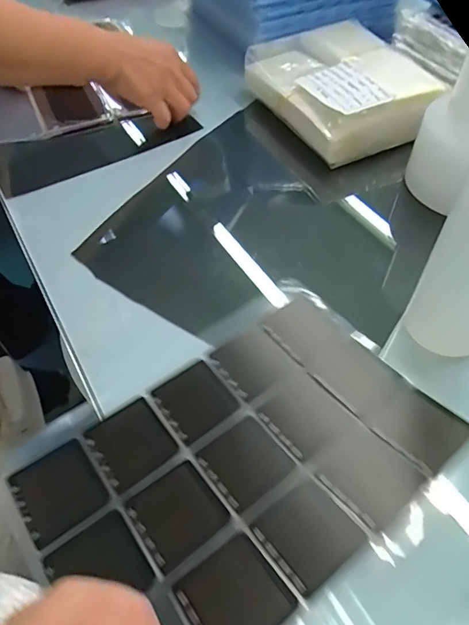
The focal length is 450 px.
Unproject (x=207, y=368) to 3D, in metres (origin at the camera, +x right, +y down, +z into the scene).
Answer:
(-0.021, 0.043, 0.345)

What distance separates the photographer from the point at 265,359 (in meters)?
0.352

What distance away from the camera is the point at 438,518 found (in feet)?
1.526

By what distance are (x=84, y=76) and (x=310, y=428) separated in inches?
16.34

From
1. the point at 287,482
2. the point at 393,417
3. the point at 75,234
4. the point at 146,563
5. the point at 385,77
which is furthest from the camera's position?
the point at 385,77

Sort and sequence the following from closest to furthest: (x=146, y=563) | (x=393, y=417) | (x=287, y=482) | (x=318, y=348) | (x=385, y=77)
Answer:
(x=146, y=563) < (x=287, y=482) < (x=393, y=417) < (x=318, y=348) < (x=385, y=77)

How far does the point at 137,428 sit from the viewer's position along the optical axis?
317 mm

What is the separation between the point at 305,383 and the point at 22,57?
0.393m

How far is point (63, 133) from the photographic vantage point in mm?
544

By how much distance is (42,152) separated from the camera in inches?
21.63

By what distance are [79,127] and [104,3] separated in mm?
424

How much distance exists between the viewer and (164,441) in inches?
12.21

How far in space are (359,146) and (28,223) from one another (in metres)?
0.361

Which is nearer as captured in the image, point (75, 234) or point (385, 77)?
point (75, 234)

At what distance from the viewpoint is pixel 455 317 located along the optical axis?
12.76 inches

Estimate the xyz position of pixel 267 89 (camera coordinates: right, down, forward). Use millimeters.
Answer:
(40, -273, 552)

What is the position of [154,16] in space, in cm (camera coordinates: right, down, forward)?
(-15.4, -56.8, 86.5)

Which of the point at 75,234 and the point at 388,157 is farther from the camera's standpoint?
the point at 388,157

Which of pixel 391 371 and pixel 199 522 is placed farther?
pixel 391 371

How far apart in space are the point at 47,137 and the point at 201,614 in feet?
1.697

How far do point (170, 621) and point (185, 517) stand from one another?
55 mm

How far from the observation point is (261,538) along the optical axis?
0.262m

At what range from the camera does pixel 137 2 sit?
837mm
